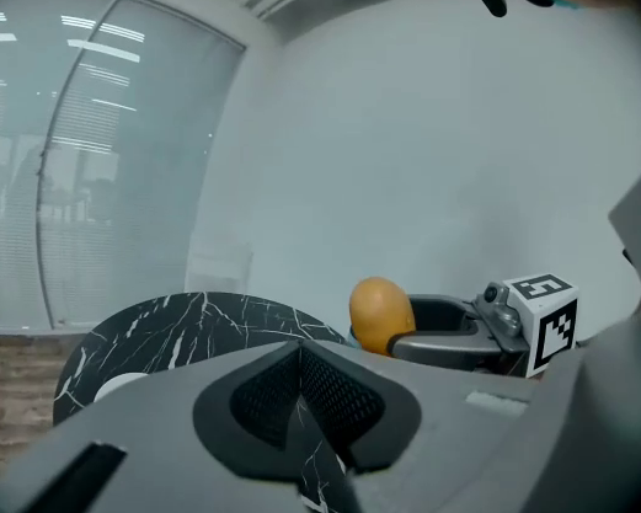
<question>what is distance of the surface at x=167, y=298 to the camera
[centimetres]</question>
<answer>54.0 cm</answer>
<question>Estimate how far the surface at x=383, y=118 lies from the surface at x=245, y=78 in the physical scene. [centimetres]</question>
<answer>122.3 cm</answer>
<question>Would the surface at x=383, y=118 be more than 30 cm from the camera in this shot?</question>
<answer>Yes</answer>
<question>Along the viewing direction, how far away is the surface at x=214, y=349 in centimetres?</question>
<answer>42.7 cm</answer>
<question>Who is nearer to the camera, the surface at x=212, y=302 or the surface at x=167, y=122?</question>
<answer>The surface at x=212, y=302</answer>
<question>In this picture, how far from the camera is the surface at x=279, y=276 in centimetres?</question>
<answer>101.5 cm</answer>
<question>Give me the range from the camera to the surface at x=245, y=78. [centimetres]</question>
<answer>101.7 cm</answer>
